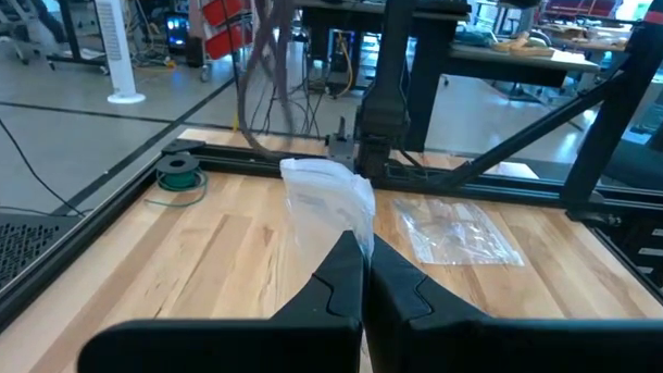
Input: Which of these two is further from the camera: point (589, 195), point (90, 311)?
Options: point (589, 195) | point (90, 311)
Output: point (589, 195)
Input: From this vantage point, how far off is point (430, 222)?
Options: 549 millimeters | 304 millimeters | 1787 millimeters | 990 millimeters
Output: 549 millimeters
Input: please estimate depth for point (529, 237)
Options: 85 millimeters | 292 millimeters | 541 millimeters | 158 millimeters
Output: 541 millimeters
